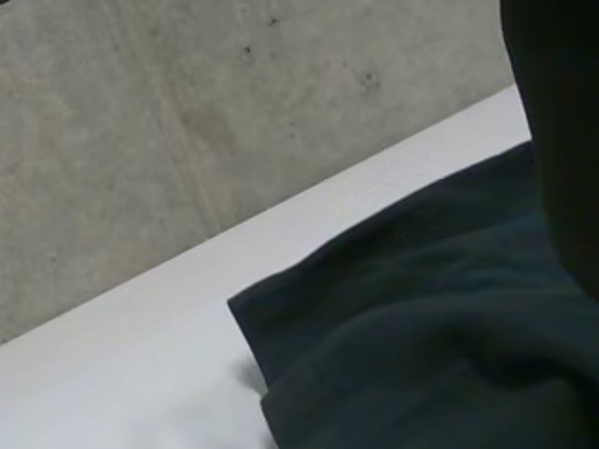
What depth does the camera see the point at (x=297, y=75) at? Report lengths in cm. about 73.9cm
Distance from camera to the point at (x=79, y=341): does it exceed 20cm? yes
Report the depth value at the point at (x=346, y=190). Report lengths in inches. about 28.1in
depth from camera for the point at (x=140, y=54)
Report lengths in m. about 0.671m
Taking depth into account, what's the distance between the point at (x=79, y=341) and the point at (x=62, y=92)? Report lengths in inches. about 9.0in
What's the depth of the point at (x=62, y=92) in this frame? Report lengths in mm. about 645mm
